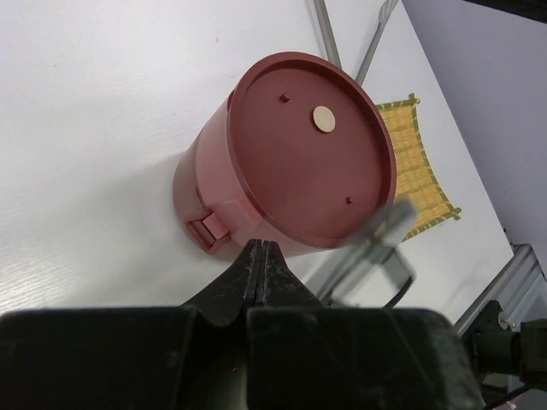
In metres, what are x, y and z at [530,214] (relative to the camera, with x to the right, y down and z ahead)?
(0.513, 0.010, 0.667)

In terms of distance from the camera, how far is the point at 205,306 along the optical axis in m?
0.08

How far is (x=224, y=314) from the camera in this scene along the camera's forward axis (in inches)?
2.76

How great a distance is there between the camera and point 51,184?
0.936ft

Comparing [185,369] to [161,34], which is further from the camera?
[161,34]

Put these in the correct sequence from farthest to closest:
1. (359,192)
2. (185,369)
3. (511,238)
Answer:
(511,238), (359,192), (185,369)

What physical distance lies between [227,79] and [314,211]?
25.0 cm

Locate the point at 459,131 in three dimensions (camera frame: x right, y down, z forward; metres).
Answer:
(0.363, -0.156, 0.656)

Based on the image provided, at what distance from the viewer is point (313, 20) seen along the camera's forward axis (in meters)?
0.50

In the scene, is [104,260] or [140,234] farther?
[140,234]

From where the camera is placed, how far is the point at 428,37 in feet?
2.25

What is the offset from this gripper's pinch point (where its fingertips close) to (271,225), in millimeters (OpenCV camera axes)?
(3, -7, 54)

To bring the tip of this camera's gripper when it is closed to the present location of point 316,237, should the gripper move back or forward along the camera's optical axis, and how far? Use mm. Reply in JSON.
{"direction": "forward", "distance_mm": 65}

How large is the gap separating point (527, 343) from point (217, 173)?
485 mm

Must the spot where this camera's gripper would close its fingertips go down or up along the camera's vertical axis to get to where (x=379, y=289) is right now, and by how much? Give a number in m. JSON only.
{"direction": "down", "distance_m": 0.093}

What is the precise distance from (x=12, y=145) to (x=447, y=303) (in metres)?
0.58

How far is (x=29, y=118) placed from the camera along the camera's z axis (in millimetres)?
287

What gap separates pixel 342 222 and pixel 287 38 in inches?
13.42

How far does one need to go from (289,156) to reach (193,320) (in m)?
0.20

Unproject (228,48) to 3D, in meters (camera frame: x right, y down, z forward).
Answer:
(-0.059, -0.201, 0.413)

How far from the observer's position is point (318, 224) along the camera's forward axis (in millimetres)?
226

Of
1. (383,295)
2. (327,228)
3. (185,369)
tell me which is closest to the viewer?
(185,369)

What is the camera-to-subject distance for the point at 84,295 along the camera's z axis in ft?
0.92

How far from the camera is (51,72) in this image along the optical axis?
0.30 m

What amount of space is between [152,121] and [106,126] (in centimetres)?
4.5

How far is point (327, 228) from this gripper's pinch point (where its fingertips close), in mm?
90

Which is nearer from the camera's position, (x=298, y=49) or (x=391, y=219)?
(x=391, y=219)
